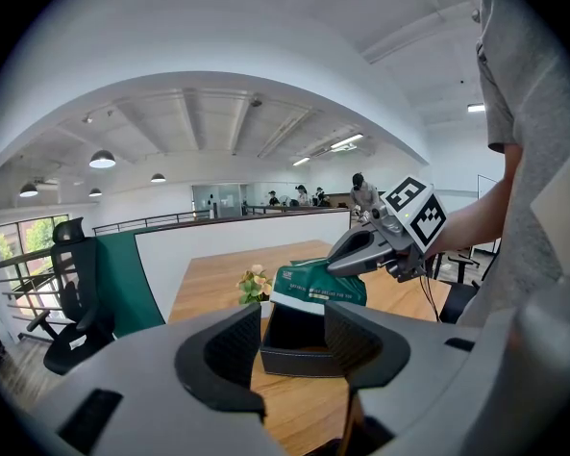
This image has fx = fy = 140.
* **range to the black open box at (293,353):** 20 centimeters
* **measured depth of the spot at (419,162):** 263 centimeters
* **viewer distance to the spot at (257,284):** 37 centimeters
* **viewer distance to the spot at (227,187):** 605 centimeters
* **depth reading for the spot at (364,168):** 445 centimeters
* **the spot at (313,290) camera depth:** 20 centimeters
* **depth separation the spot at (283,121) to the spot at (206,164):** 160 centimeters
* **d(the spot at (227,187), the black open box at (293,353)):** 669 centimeters
